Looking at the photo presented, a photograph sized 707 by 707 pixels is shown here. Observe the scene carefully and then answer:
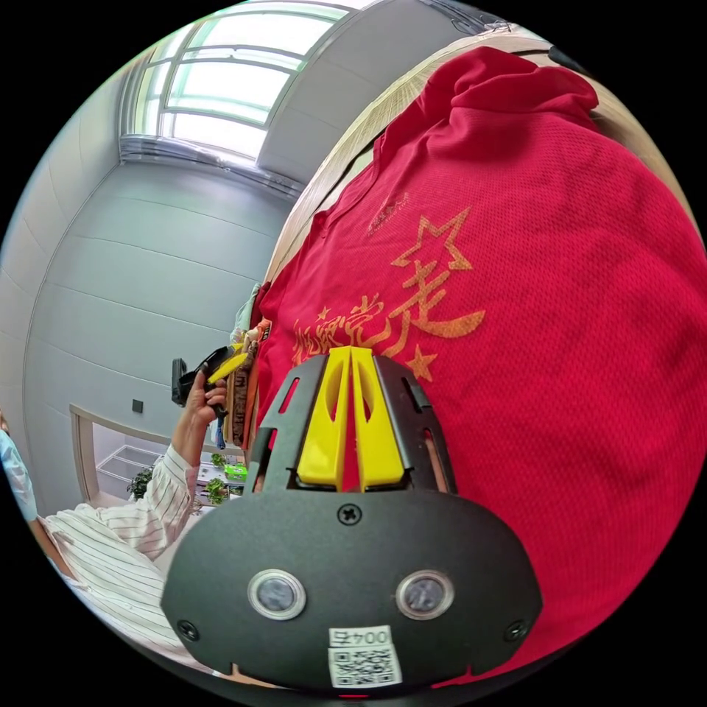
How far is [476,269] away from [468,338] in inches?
1.58

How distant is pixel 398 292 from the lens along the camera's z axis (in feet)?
0.481

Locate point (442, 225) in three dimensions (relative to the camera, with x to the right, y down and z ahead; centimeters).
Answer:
(6.1, -9.5, 12.0)

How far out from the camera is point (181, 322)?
141.9 centimetres

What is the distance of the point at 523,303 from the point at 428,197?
130 mm

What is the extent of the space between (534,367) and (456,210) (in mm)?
115

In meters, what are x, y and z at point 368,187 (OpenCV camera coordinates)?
(0.017, -0.249, 0.236)

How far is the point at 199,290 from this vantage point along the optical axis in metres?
1.511

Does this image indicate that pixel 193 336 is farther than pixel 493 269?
Yes

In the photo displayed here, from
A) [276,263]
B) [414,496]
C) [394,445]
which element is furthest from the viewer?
[276,263]

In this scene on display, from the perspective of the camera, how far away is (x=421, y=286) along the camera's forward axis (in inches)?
5.06

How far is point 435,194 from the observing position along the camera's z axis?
13.0 cm

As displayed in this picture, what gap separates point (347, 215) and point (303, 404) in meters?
0.295

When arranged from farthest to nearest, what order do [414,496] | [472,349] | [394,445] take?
[472,349] → [394,445] → [414,496]

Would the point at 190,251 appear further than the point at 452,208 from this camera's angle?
Yes

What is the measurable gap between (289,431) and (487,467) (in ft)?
0.280

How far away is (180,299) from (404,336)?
6.990 ft

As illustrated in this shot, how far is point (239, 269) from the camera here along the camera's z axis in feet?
5.624

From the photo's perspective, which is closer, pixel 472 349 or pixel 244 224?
pixel 472 349

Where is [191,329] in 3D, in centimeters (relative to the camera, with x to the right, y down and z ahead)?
(-146.4, -27.6, 147.0)

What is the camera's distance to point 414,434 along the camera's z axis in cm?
7.2

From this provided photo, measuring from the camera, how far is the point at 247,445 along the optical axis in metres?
0.526

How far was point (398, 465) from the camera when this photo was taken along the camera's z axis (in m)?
0.064
